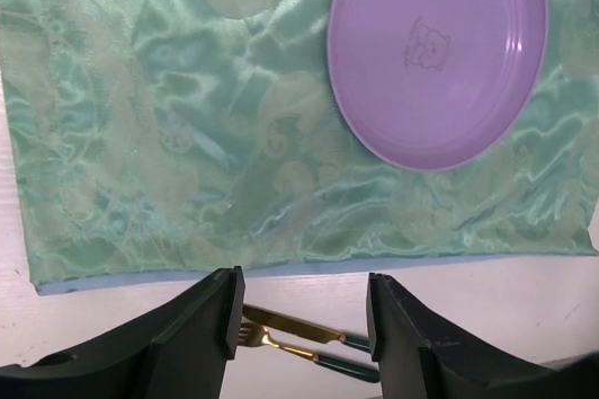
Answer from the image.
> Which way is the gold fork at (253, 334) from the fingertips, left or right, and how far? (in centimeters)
left: 5.3 cm
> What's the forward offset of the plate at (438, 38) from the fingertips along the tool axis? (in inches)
about 10.4 in
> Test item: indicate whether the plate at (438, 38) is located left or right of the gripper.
right
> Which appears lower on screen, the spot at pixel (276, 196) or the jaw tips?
the jaw tips
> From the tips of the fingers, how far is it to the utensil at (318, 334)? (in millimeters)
about 279 mm
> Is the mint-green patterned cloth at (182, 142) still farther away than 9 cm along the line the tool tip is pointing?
yes
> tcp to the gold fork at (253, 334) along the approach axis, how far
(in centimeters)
about 9.7 cm
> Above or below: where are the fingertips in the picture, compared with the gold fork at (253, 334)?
above
